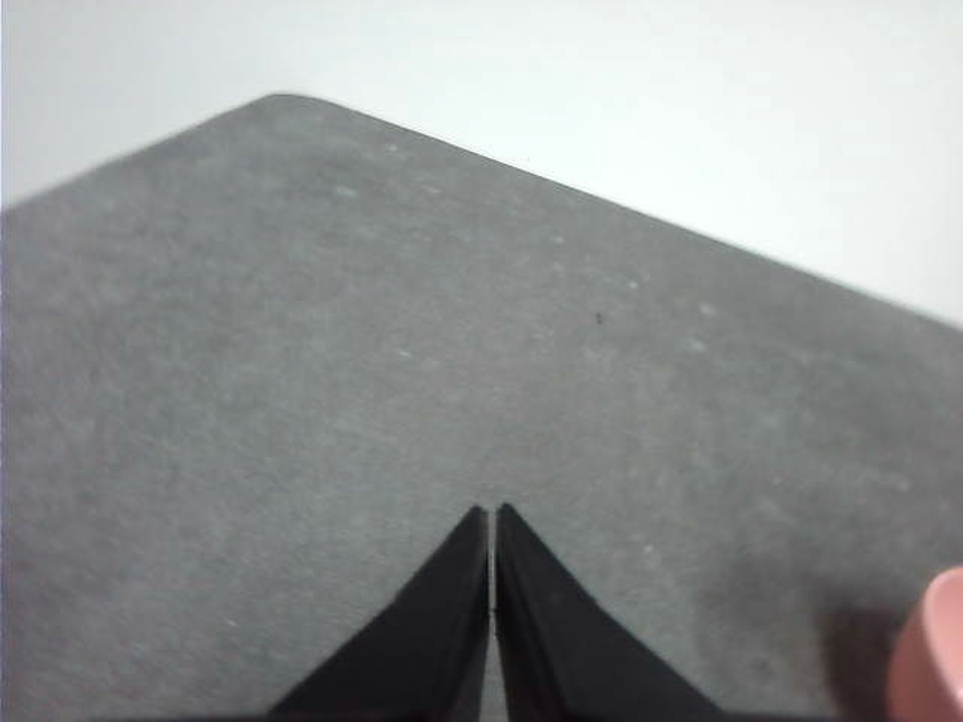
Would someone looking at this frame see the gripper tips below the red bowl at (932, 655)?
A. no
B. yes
A
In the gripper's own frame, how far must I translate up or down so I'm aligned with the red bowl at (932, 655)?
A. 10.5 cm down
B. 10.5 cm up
A
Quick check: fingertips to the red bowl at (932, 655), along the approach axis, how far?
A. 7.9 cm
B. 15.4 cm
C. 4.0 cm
A
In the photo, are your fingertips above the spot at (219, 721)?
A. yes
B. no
A
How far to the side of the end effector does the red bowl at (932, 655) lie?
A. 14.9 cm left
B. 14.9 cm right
B
